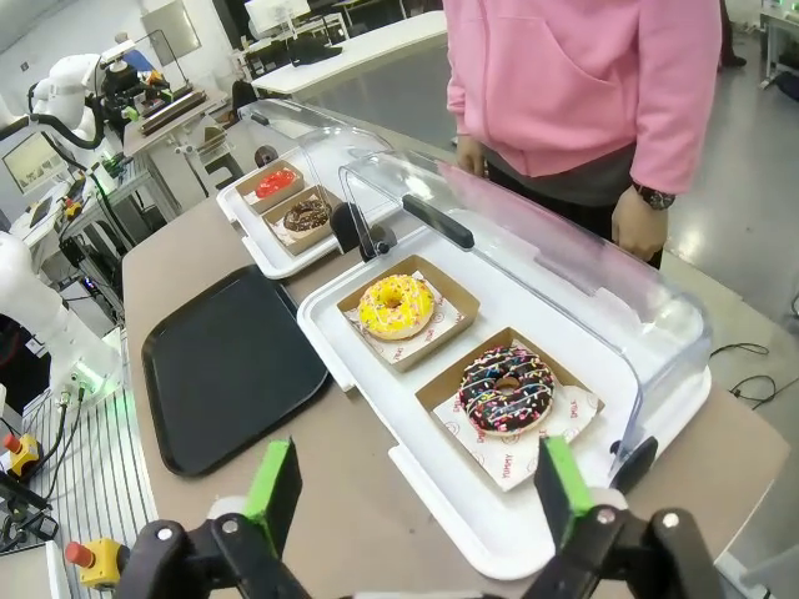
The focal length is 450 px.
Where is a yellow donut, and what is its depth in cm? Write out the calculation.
Pixel: (395, 308)
Endpoints: (358, 307), (433, 307)
Size in pixels = 433 - 358 = 75 px
True size ≈ 9.3 cm
Depth = focal length × true size / size in pixels = 450 × 9.3 / 75 = 55.8 cm
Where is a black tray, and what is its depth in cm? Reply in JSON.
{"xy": [231, 365], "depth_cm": 60.8}
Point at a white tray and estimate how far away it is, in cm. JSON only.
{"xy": [497, 529], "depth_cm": 35.9}
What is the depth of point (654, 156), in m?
0.50
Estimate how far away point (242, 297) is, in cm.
70.8
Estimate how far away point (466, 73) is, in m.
0.64
